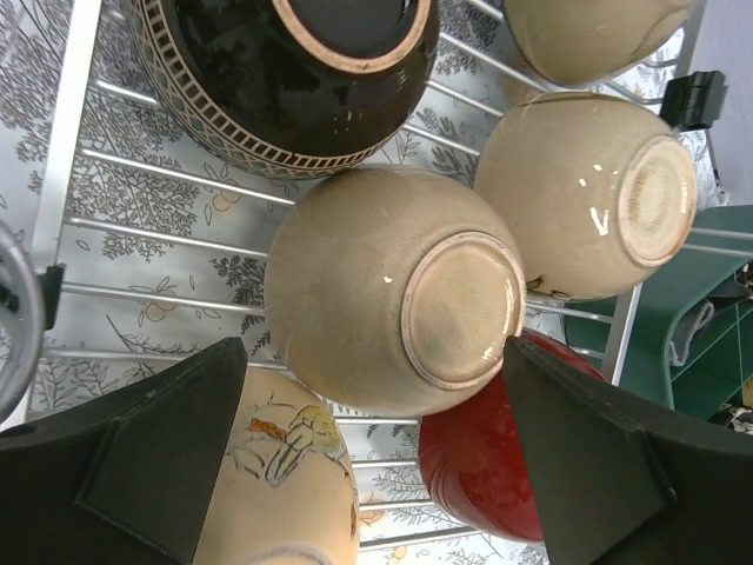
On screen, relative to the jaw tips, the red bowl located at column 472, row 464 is lower.
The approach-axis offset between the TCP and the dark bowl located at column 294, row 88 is 2.0 inches.
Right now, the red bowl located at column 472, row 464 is 4.2 inches from the gripper tips.
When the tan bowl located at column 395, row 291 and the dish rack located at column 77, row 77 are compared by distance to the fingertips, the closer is the tan bowl.
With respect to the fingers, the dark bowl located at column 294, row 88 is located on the left.
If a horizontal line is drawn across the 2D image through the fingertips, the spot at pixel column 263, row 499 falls below it.
